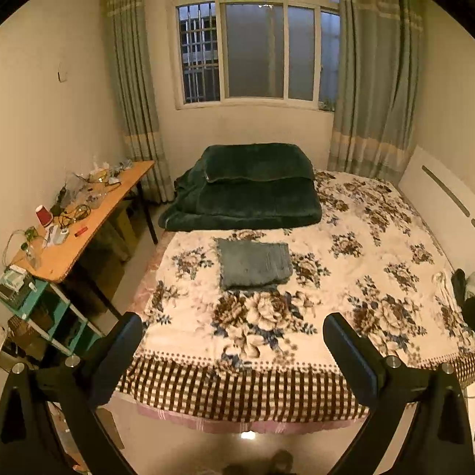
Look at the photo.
> From this vantage point, how far off is the dark green folded quilt at (248, 190)? Answer in a sentence.
The estimated depth of the dark green folded quilt at (248, 190) from the camera is 1322 millimetres.
> Width across the pants at (254, 264), please. Answer in a sentence.
The width of the pants at (254, 264) is 321 millimetres.
> Please report the distance between the lens and the pants at (254, 264). Answer in a sentence.
Along the camera's viewing axis, the pants at (254, 264) is 1005 millimetres out.
